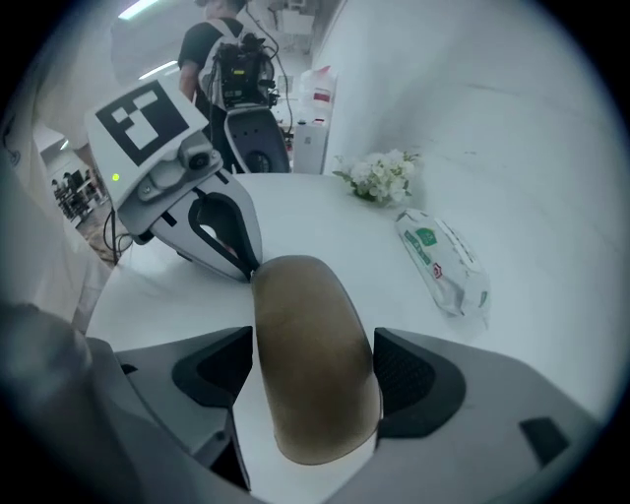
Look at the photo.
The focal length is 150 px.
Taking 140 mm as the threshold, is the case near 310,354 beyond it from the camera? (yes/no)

no

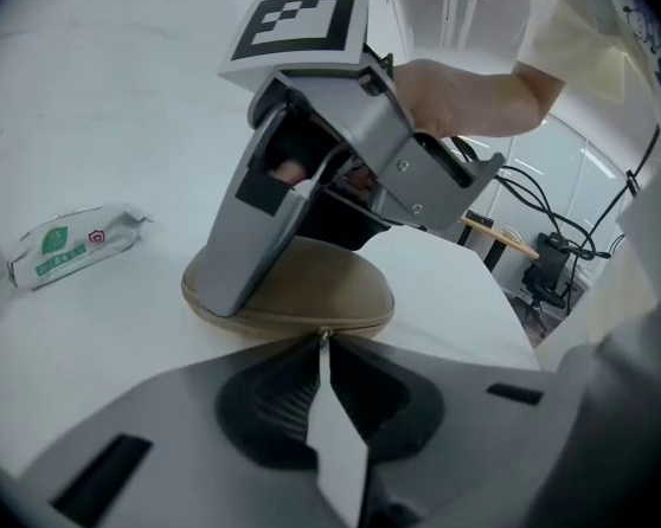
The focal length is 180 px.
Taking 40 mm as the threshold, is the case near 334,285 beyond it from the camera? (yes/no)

yes

